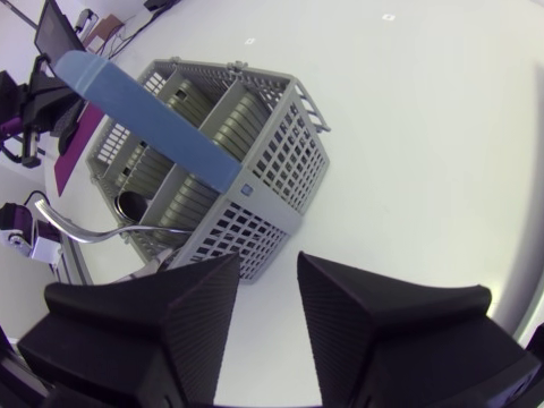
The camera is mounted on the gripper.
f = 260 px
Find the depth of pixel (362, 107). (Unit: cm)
25.2cm
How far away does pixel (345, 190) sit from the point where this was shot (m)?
0.233m
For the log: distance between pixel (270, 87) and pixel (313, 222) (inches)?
5.0in
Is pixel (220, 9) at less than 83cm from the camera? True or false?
true
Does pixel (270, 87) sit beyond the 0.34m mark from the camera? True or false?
false
